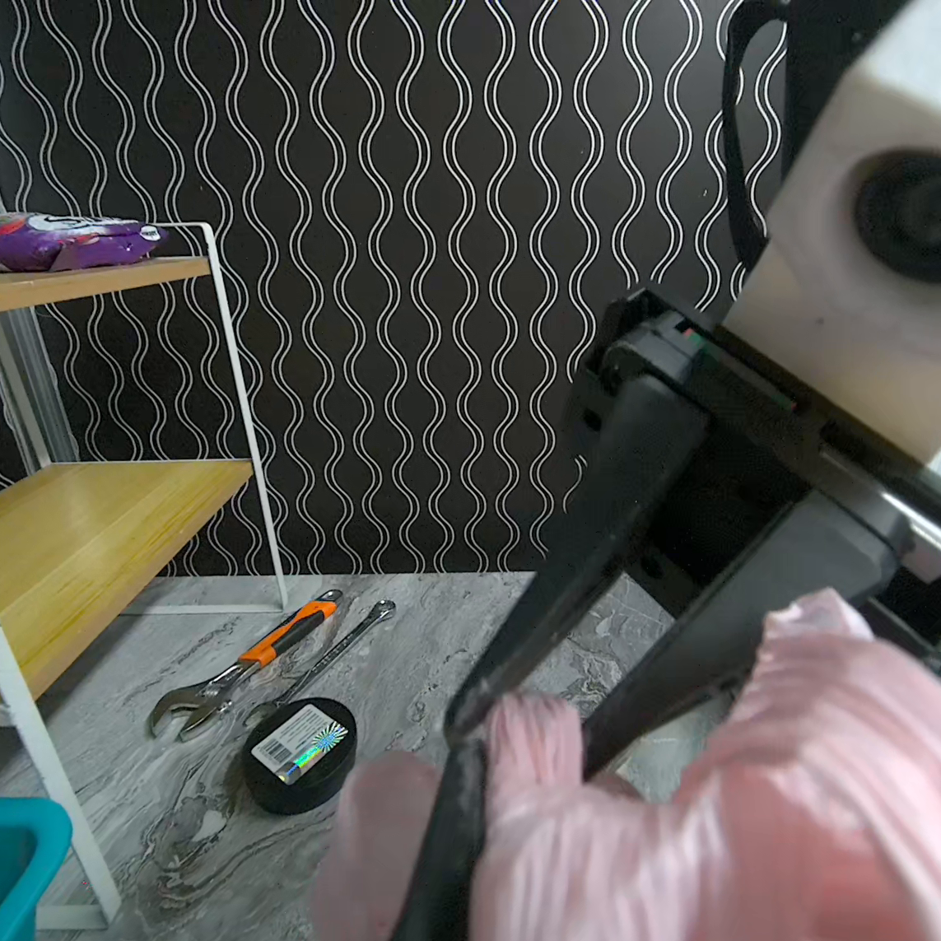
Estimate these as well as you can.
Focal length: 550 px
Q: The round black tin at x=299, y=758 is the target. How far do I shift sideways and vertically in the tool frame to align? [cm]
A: left: 13.8 centimetres, down: 27.2 centimetres
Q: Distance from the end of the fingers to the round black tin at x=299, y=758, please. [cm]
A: 37.0 centimetres
